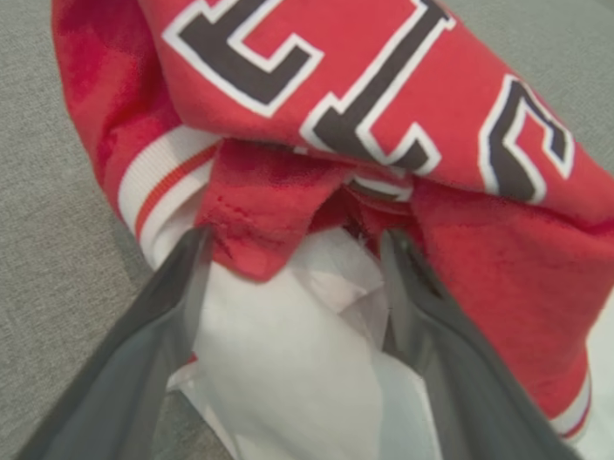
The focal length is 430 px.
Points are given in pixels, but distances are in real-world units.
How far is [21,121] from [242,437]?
0.165 metres

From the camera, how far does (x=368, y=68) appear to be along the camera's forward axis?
0.089m

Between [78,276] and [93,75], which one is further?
[78,276]

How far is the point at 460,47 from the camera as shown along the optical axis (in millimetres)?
99

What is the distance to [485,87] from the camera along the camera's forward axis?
95 mm

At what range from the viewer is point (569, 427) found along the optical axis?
0.130m

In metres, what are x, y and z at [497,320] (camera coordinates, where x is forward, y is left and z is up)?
(0.111, -0.048, -0.023)

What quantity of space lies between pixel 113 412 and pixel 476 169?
3.08 inches

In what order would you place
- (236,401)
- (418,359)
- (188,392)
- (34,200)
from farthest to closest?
1. (34,200)
2. (188,392)
3. (236,401)
4. (418,359)

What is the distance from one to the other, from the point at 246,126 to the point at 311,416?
68mm

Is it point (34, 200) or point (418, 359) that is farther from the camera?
point (34, 200)

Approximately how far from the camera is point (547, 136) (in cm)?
9.5

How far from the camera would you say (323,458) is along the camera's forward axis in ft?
0.335

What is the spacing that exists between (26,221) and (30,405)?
0.223ft

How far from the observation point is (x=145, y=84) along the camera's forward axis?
0.102 m

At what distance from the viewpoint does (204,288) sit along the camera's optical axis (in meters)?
0.096

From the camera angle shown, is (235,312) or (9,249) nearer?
(235,312)

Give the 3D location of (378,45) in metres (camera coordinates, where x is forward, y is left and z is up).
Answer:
(0.091, -0.015, 0.040)

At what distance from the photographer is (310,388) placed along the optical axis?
10.0 cm

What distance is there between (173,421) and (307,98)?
10.5 centimetres

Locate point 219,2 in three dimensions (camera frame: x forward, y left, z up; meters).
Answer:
(0.085, 0.018, 0.047)

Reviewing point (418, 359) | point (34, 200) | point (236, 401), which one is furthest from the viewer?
point (34, 200)

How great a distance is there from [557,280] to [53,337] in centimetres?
14.6
